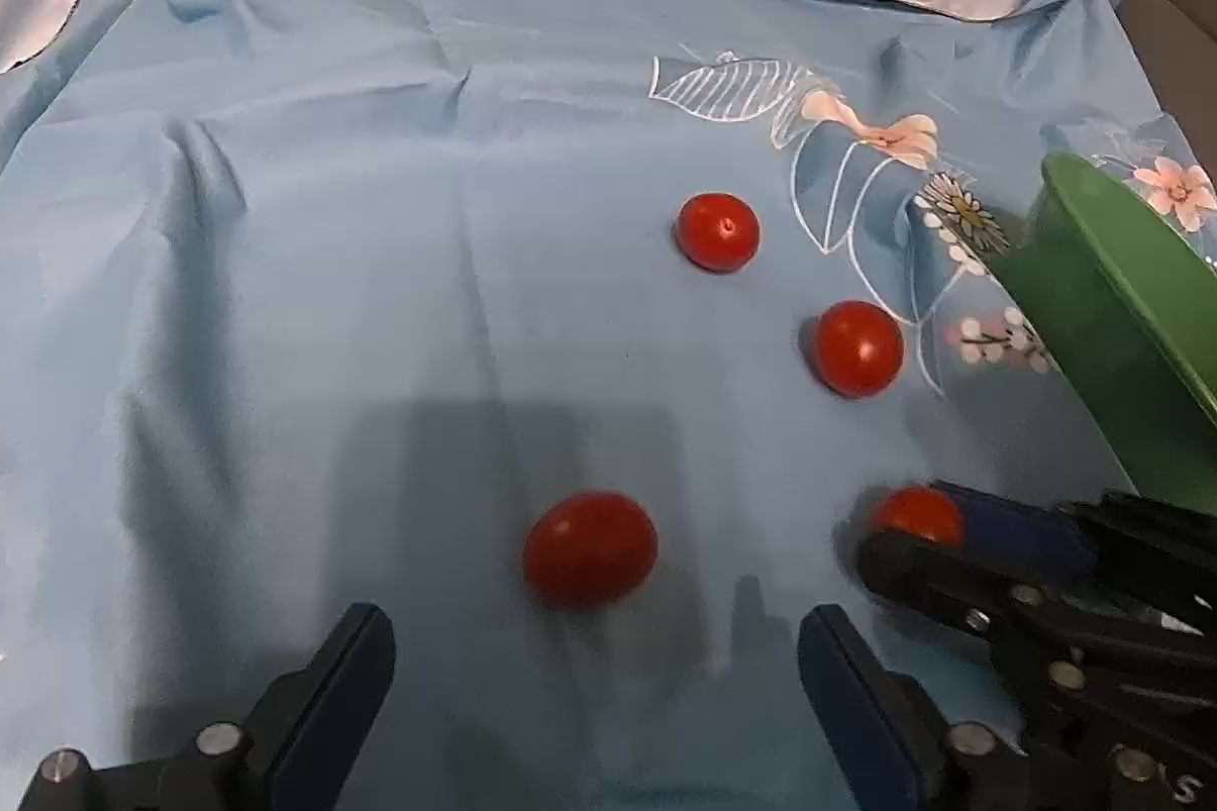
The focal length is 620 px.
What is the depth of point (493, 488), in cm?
15.2
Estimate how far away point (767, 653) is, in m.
0.142
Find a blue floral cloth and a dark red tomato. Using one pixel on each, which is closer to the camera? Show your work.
Blue floral cloth: at (236, 320), depth ≈ 15.9 cm
Dark red tomato: at (595, 544), depth ≈ 12.9 cm
Compare the depths: 12.9 < 15.9
Answer: dark red tomato
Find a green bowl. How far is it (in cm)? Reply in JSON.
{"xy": [1084, 247], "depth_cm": 15.9}
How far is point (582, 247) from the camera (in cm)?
20.3
